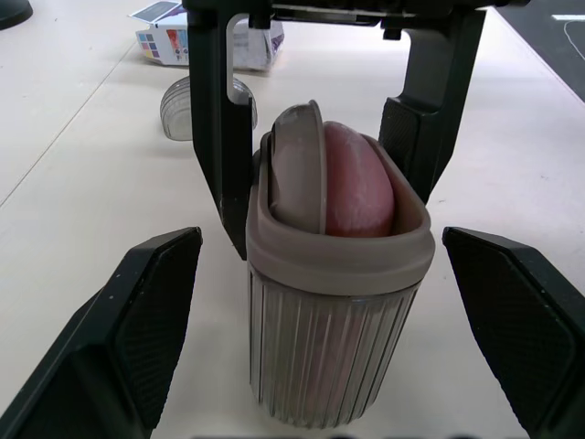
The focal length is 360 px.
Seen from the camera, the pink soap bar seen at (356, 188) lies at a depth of 8.1cm.
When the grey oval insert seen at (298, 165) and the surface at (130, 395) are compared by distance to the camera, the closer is the surface at (130, 395).
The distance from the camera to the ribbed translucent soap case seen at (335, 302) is 7.7cm.
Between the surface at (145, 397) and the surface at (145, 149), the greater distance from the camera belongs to the surface at (145, 149).
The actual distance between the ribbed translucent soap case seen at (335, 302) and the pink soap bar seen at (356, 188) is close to 2.6cm.
